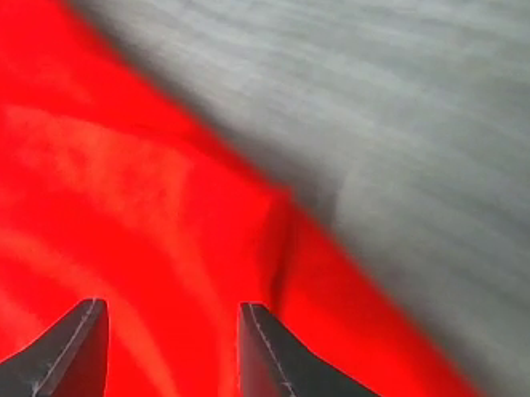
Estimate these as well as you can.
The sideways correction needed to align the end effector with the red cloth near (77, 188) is 3.2 centimeters left.
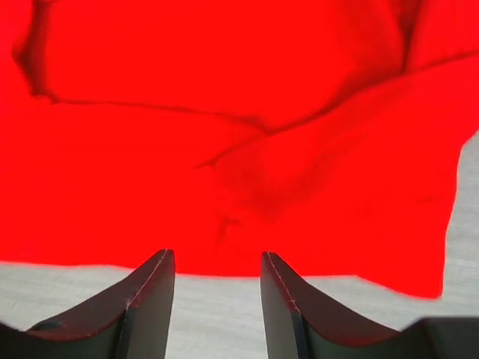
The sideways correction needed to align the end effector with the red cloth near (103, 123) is 7.0 centimeters left.
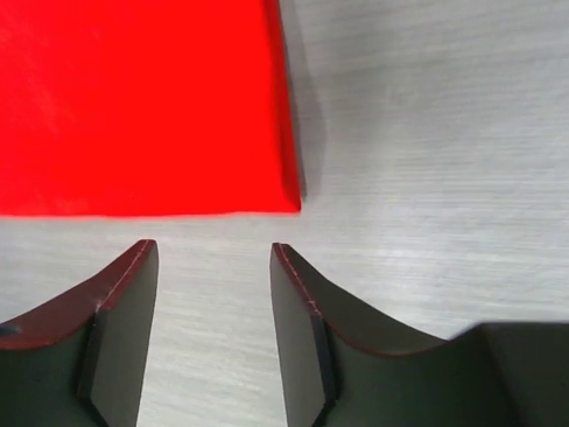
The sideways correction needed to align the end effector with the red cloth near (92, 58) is 5.9 centimeters left.
